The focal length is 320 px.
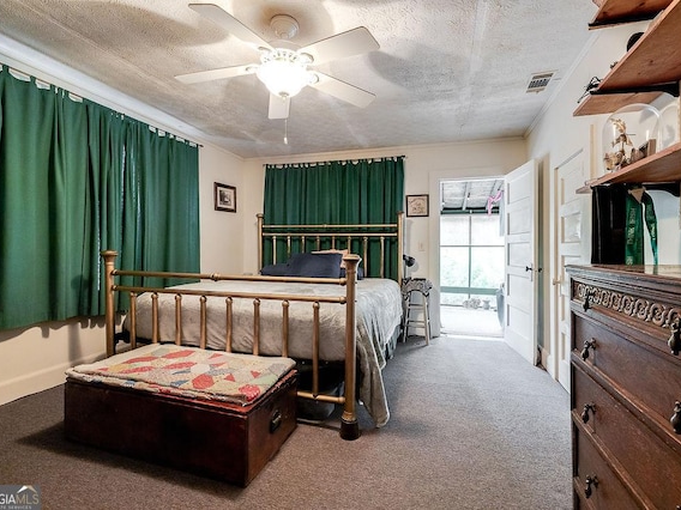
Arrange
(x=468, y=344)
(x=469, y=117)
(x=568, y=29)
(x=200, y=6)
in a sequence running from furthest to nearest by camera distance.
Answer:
(x=468, y=344)
(x=469, y=117)
(x=568, y=29)
(x=200, y=6)

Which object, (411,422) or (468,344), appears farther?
(468,344)

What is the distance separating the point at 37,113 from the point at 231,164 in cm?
223

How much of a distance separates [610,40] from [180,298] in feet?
10.1

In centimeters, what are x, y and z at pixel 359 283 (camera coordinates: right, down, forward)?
(20, 29, 327)

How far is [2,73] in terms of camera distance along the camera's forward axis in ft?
7.08

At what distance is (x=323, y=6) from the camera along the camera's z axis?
169 centimetres

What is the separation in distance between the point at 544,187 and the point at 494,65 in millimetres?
1357

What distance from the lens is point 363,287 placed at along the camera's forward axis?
283 centimetres

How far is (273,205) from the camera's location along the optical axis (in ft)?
14.7

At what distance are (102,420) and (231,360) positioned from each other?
0.67m

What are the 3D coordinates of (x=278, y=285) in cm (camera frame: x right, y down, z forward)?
(-58, 29, 300)

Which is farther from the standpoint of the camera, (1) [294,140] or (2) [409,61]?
(1) [294,140]

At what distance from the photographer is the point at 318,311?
184cm

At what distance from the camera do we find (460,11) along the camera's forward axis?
1692 mm

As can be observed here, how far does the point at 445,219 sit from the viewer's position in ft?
23.8

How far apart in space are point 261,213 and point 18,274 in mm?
2677

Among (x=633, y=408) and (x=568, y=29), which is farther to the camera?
(x=568, y=29)

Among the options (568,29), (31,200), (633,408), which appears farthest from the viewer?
(31,200)

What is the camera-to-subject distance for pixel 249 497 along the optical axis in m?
1.39

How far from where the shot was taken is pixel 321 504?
135 centimetres

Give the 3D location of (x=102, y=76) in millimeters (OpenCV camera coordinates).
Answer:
(-1841, -1389, 2497)

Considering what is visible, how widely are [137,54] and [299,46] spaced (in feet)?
4.26
